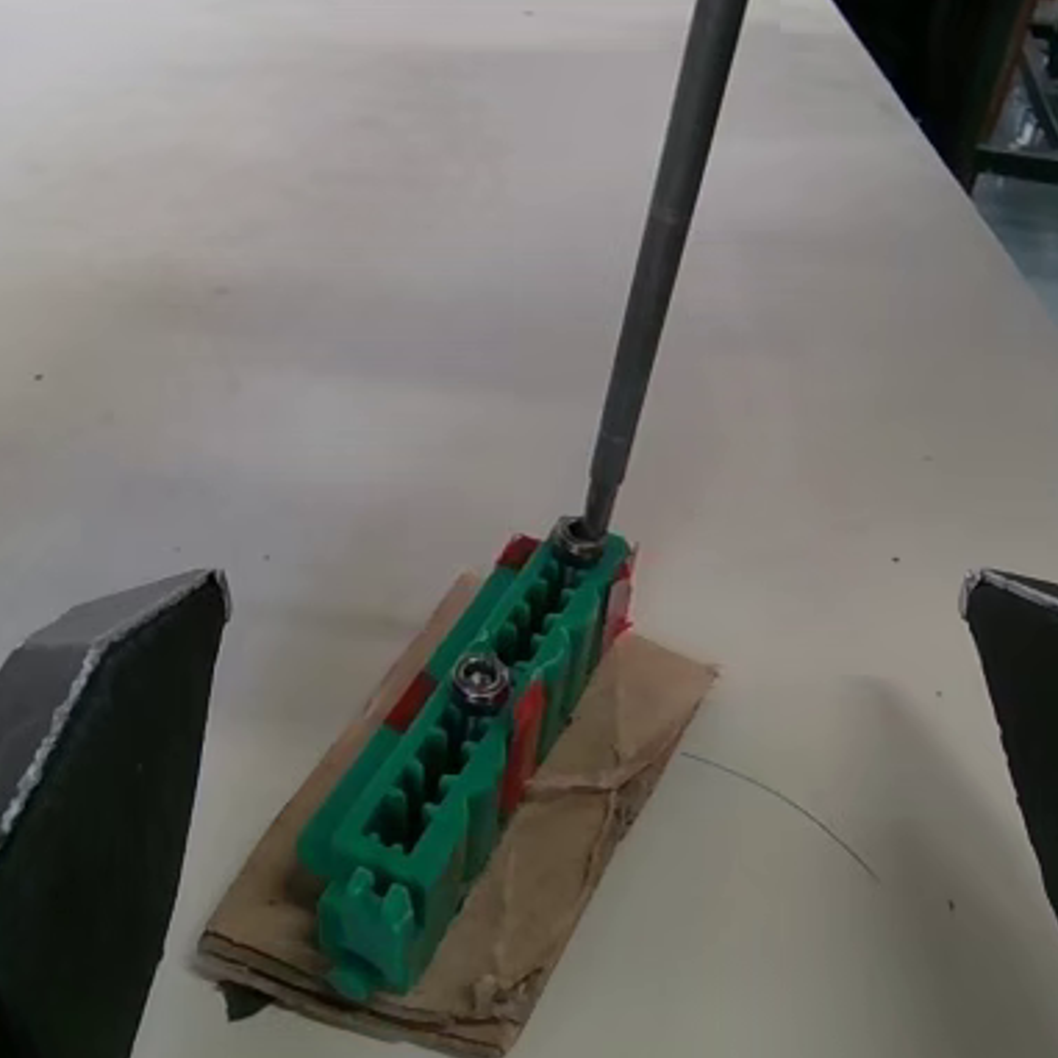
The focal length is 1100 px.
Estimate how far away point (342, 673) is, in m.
0.117
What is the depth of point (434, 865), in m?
0.083
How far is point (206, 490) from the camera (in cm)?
13.8
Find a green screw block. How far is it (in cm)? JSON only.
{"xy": [406, 831], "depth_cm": 9.0}
